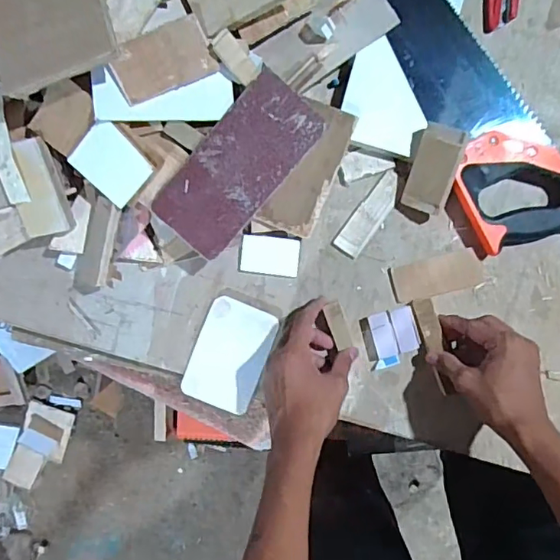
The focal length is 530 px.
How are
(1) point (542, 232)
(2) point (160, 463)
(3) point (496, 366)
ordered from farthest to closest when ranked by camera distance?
(2) point (160, 463)
(1) point (542, 232)
(3) point (496, 366)

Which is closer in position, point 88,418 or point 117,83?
point 117,83

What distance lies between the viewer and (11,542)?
1379 mm

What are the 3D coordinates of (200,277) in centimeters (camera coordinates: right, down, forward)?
(-9.3, -0.3, 61.7)

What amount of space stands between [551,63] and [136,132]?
0.462m

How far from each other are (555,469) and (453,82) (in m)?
0.398

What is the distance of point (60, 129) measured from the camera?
556 millimetres

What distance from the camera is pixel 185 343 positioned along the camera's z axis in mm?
619

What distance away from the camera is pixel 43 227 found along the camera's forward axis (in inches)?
23.50

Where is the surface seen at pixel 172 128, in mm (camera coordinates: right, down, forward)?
(-116, -163, 569)

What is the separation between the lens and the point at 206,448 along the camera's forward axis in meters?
1.339

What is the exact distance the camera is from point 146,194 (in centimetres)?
57.2

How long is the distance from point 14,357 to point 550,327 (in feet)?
3.842

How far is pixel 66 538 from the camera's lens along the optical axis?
137.1cm

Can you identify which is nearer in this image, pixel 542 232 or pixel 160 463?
pixel 542 232

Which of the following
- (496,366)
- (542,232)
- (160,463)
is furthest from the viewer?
(160,463)

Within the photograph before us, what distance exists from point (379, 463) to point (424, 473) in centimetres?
11.3

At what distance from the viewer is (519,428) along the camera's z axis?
1.540 feet

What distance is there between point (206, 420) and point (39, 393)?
0.833 meters

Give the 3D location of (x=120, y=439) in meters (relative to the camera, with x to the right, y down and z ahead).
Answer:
(-0.413, 0.413, 1.367)

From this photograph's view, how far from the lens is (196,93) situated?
56.7cm

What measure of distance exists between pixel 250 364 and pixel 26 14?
423 mm

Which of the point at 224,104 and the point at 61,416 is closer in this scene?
the point at 224,104
